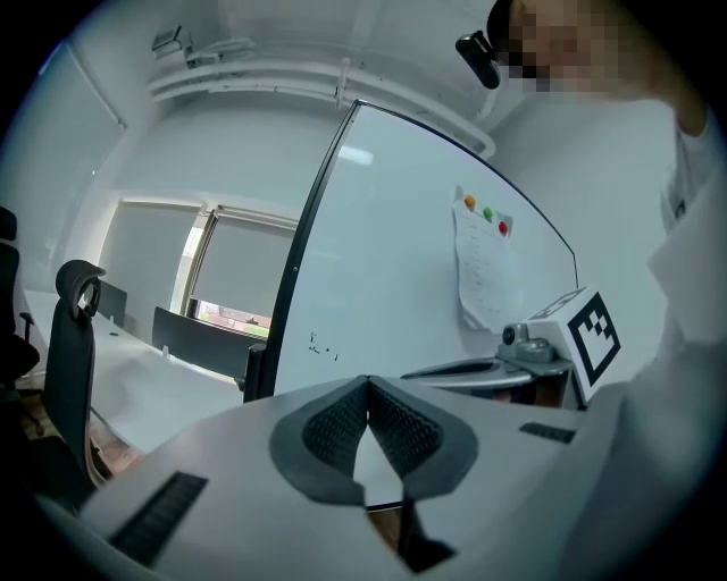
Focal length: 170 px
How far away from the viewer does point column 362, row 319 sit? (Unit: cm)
24 centimeters
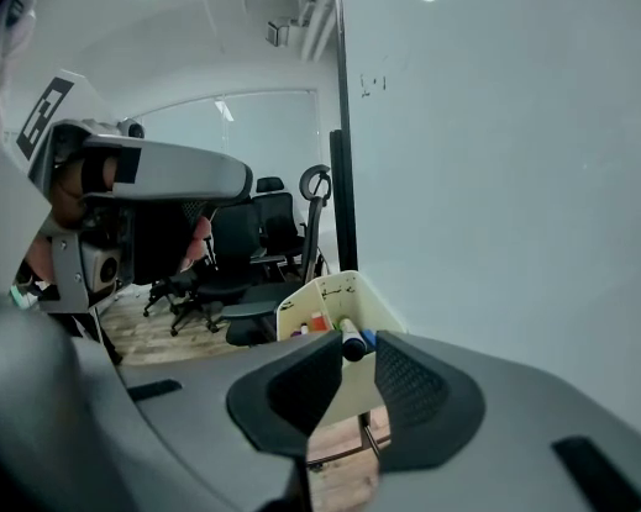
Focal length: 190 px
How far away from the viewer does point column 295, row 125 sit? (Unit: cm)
202 centimeters
